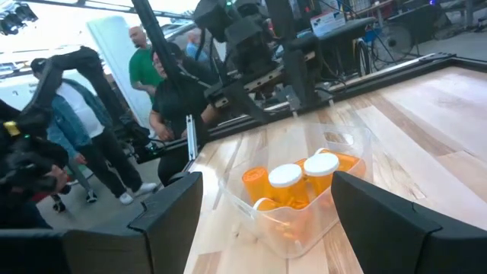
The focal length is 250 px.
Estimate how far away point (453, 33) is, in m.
3.522
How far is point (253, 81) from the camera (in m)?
0.362
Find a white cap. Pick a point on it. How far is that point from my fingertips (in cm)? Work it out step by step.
Where the fingertips would meet: at (269, 181), depth: about 10.9 cm
White cap: at (286, 174), depth: about 32.0 cm
Forward = object depth - fingertip depth = 32.0 - 10.9 = 21.1 cm
Right of the fingertips: about 4.3 cm
Down from the fingertips: about 2.7 cm
Distance = sqrt(forward^2 + right^2 + down^2) = sqrt(21.1^2 + 4.3^2 + 2.7^2) = 21.7 cm
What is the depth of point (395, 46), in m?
3.405
